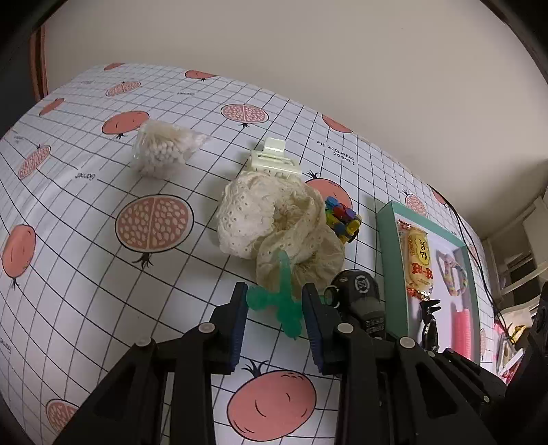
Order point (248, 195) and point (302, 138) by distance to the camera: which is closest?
point (248, 195)
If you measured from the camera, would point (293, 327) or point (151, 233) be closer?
point (293, 327)
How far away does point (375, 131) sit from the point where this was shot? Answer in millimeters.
about 361 mm
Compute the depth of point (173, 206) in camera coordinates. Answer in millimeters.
about 173 mm
